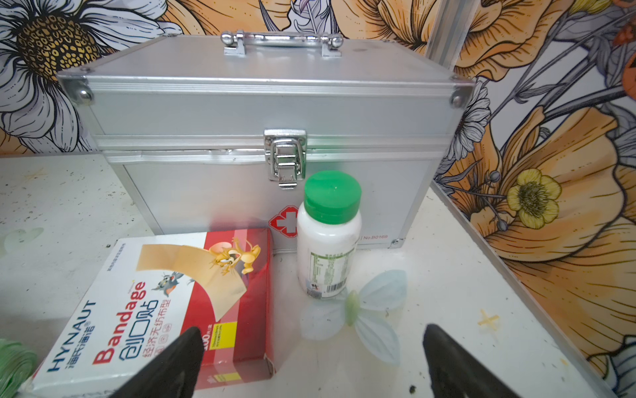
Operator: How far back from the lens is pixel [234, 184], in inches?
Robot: 6.9 in.
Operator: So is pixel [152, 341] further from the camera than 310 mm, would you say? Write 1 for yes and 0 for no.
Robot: 0
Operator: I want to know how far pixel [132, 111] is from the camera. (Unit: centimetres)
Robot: 13.6 cm.
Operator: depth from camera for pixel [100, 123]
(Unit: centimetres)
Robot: 13.9 cm.
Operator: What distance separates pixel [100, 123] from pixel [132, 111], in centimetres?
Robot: 2.3 cm.
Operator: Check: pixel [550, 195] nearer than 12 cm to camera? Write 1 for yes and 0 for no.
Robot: 0
